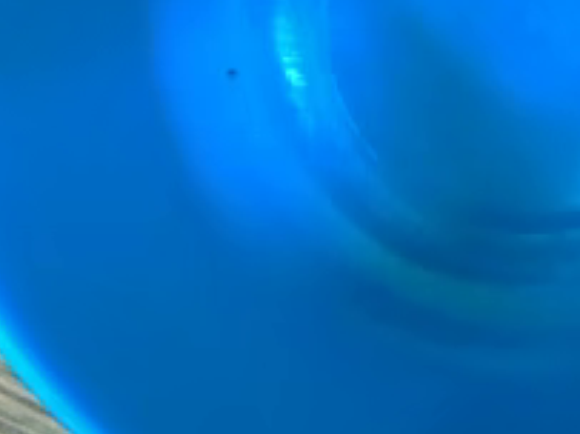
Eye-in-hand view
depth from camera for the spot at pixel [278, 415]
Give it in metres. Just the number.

0.086

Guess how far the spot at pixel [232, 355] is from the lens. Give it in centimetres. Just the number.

8.9

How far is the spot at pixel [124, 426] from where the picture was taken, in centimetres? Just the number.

7.5

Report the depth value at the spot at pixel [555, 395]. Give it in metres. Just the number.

0.094

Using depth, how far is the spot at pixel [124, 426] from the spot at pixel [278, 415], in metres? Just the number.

0.015

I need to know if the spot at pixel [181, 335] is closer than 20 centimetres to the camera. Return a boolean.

true

